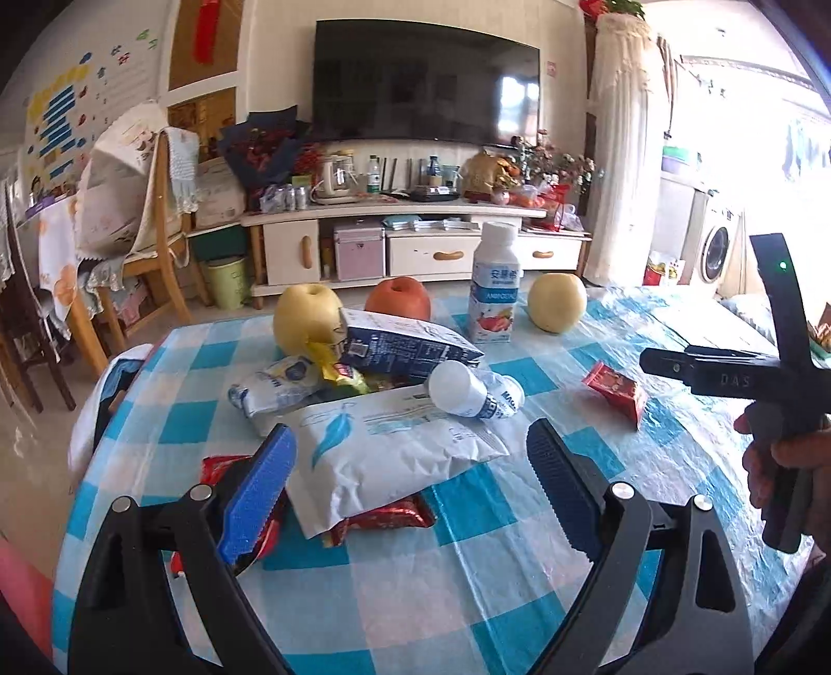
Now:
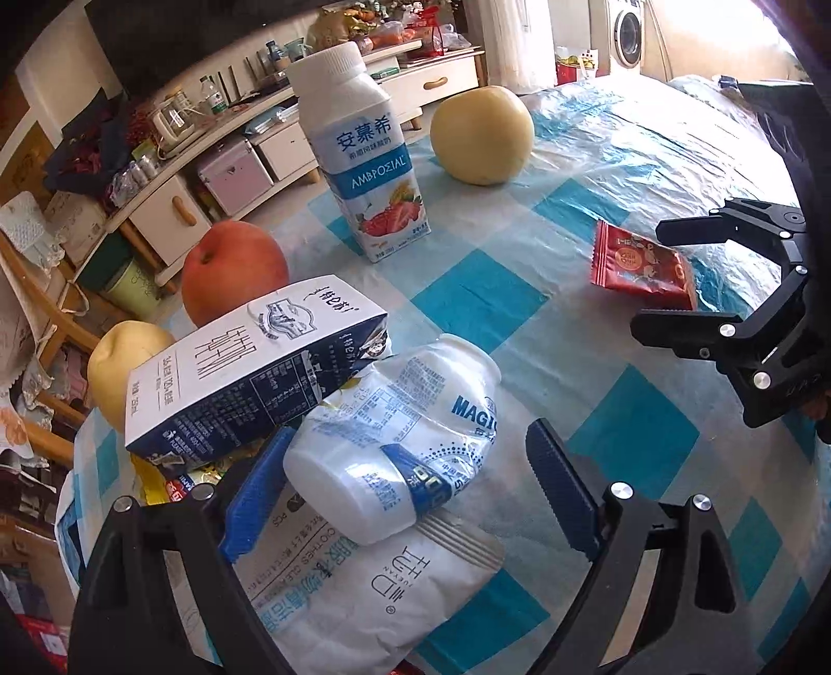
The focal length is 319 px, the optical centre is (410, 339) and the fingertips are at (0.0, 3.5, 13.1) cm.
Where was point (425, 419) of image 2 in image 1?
[489, 391]
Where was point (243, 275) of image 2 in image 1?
[414, 308]
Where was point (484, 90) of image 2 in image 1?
[568, 275]
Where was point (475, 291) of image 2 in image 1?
[522, 373]
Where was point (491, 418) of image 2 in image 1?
[516, 405]
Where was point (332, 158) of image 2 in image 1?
[484, 278]
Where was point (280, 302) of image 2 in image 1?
[434, 327]
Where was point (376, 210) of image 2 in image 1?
[490, 314]
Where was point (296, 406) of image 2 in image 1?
[424, 369]
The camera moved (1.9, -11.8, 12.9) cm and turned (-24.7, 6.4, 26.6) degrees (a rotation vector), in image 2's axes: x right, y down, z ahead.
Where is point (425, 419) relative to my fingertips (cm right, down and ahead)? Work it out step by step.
In image 1: (489, 391)
Lens distortion: small
With the camera's turn undone = (489, 391) rotated by (24.7, -6.4, -26.6) degrees = (438, 222)
Disparity in y = 222 − 419 = -197 px
Pixels from centre = 222 − 339 = -117 px
Depth = (focal length × move down − pixels from centre × move ahead) ÷ disparity = (319 × (-11.8) − (-117) × 12.9) ÷ (-197) = (-3764.2 − (-1509.3)) ÷ (-197) = -2254.9 ÷ (-197) = 11.4 cm
Right of the camera = (x − centre x) × depth ÷ focal length = (425 − 410) × 11.4 ÷ 319 = 0.5 cm
Down from the camera = (y − centre y) × depth ÷ focal length = (419 − 339) × 11.4 ÷ 319 = 2.9 cm
Offset = (right, down, depth) − fingertips = (0.5, 2.9, 11.4) − (0.0, 3.5, 13.1) = (0.5, -0.6, -1.7) cm
Between the fingers? yes
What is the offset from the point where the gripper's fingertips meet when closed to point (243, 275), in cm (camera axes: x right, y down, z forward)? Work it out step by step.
In image 1: (414, 308)
Lens distortion: too large to triangulate
Estimated depth ≈ 16.2 cm
Right of the camera ≈ -9.6 cm
Down from the camera ≈ -3.6 cm
Offset = (right, down, depth) − fingertips = (-9.6, -3.6, 16.2) − (0.0, 3.5, 13.1) = (-9.6, -7.1, 3.1) cm
Between the fingers? no
